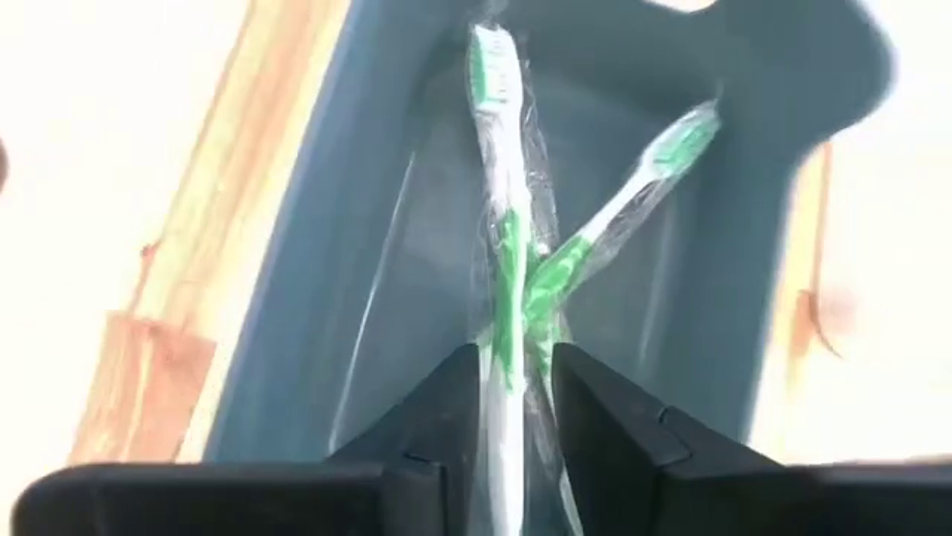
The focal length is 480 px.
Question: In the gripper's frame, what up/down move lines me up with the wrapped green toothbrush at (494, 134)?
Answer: Up by 1.7 in

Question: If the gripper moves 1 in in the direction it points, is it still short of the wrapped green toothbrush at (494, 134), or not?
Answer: Yes

